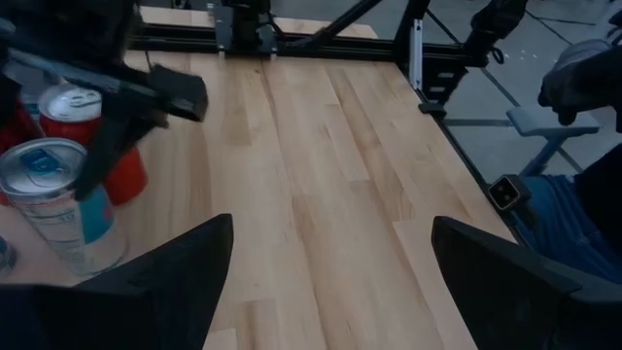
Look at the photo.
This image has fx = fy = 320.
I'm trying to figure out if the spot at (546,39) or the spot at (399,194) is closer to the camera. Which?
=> The spot at (399,194) is nearer the lens.
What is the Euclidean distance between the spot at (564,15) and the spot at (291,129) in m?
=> Straight line: 4.8 m.
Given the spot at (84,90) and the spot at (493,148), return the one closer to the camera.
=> The spot at (84,90) is nearer the lens.
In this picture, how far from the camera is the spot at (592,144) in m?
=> Its depth is about 2.2 m.
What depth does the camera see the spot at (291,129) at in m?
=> Maybe 0.5 m.
